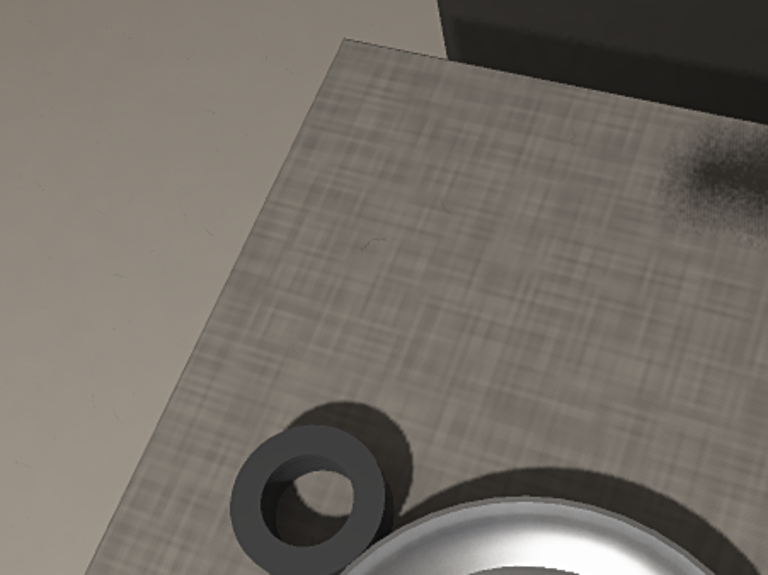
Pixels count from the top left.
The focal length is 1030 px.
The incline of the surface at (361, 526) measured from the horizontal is 0 degrees.
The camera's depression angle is 61 degrees.
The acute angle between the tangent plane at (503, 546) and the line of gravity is 61 degrees.
